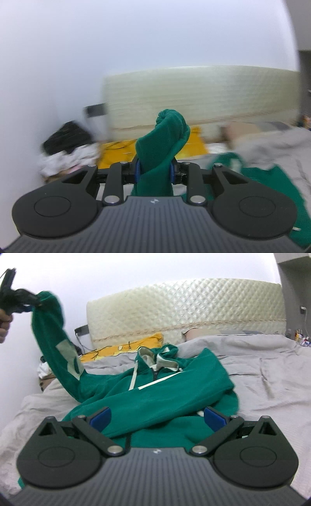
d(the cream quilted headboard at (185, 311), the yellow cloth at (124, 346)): 508 mm
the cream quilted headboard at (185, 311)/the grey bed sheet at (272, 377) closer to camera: The grey bed sheet
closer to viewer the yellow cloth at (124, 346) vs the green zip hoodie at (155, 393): The green zip hoodie
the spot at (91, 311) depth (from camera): 1041 mm
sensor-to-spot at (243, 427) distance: 75 mm
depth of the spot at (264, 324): 899 mm
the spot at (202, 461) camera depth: 48 mm
